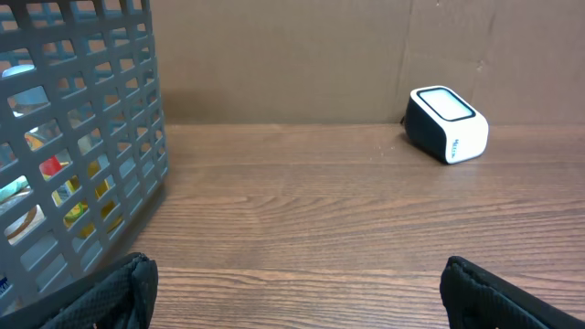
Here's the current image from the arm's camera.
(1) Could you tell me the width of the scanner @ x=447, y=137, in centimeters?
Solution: approx. 14.2 centimeters
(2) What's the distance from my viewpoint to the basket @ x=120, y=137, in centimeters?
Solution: approx. 27.5 centimeters
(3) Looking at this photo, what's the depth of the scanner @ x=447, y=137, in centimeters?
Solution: approx. 44.2 centimeters
